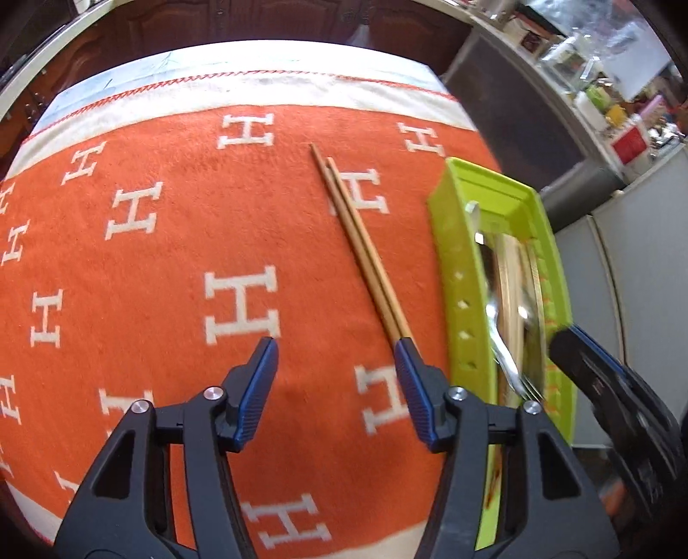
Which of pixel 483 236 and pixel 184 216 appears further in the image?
pixel 483 236

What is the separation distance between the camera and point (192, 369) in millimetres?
133

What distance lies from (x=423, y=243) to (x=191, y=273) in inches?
6.72

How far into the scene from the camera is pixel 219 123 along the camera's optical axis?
0.641 feet

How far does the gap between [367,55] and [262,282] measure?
1.242 feet

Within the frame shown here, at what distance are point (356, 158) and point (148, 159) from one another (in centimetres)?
18.3

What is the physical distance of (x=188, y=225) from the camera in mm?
161

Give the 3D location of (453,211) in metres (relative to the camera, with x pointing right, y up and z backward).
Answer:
(0.085, 0.043, -0.177)

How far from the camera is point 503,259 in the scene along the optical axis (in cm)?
18.6

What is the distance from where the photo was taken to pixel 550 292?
0.600ft

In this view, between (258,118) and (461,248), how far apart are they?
0.204 metres

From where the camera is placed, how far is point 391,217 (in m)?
0.201

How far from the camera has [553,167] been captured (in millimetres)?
435

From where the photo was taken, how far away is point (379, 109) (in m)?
0.249

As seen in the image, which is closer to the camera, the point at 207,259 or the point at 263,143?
the point at 207,259

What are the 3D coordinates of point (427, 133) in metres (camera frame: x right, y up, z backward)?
(0.101, 0.151, -0.255)
